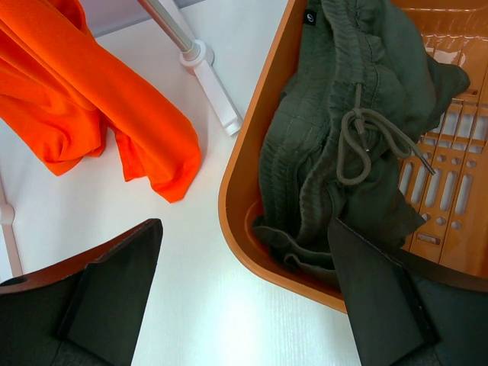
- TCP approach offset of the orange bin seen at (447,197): 13.5 cm
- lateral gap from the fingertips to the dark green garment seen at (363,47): 11.4 cm right
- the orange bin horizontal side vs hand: Right
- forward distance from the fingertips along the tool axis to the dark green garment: 20.4 cm
